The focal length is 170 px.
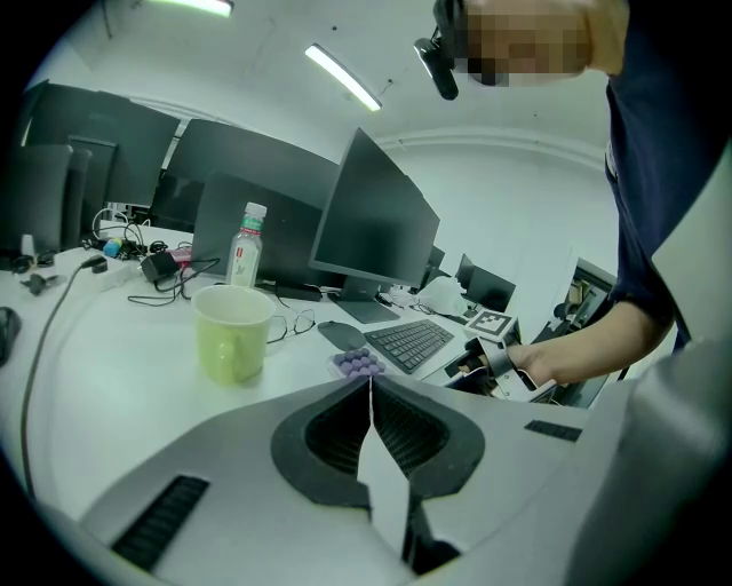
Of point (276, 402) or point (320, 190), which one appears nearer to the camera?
point (276, 402)

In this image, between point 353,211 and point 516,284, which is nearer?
point 353,211

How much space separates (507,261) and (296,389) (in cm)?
221.5

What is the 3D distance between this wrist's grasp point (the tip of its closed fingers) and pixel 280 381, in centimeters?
15.8

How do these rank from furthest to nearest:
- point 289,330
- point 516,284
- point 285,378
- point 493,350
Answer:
1. point 516,284
2. point 289,330
3. point 285,378
4. point 493,350

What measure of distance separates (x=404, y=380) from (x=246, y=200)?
469mm

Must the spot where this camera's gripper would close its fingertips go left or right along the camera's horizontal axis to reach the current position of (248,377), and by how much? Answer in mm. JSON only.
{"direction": "left", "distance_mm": 150}

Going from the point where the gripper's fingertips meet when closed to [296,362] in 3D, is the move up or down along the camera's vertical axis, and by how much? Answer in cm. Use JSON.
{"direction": "down", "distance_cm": 5.3}

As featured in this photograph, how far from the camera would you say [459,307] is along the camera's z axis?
0.933m

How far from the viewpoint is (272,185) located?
488 millimetres

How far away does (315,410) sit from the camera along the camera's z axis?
6.5 cm

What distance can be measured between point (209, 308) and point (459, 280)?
143.6 centimetres

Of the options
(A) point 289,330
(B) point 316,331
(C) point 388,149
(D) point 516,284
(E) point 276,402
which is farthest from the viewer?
(C) point 388,149

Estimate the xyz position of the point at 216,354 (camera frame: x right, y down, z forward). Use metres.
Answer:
(-0.151, 0.063, 0.137)

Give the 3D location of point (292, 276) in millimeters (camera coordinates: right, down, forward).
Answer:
(-224, -48, 502)

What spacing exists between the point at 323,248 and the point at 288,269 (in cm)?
20.2

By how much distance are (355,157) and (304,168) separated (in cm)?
31.0

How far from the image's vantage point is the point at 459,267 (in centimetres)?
119.1

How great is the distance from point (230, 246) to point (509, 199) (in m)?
2.570

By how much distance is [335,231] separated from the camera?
1.145 feet

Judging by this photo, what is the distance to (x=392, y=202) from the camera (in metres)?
0.438

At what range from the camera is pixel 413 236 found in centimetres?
57.0

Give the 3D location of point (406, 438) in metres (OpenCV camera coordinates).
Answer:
(0.021, 0.074, 0.070)

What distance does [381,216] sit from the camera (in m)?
0.426

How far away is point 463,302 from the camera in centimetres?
94.5

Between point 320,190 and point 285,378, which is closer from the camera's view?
point 285,378

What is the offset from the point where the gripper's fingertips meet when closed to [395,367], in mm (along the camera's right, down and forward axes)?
(49, 94, 206)
